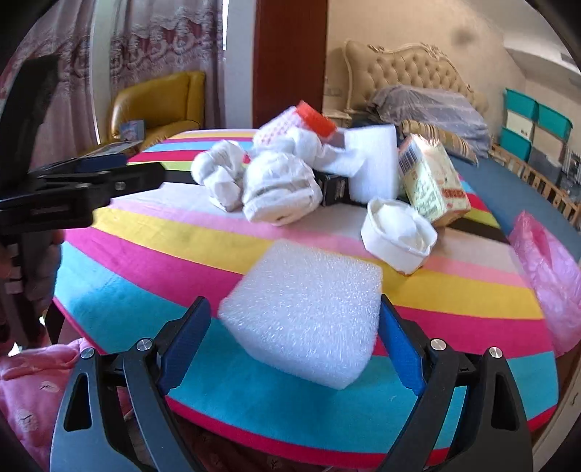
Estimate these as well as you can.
Prompt: Distance of the carton near <432, 181> relative to the white foam block near <305, 312>?
Response: 19.1 cm

Prompt: Measure the straight-line distance from the paper cup near <399, 232> to pixel <429, 317>.
Response: 7.4 cm

Prompt: how far pixel <366, 308> from pixel <264, 391>
Response: 7.5 cm

